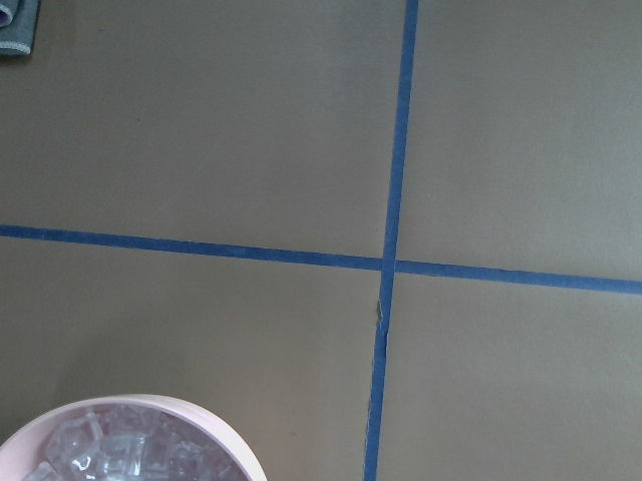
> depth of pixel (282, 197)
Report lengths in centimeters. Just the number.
37.9
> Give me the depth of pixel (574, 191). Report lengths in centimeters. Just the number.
36.4
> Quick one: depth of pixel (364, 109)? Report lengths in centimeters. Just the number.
37.9
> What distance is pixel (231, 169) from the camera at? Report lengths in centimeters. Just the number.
38.4
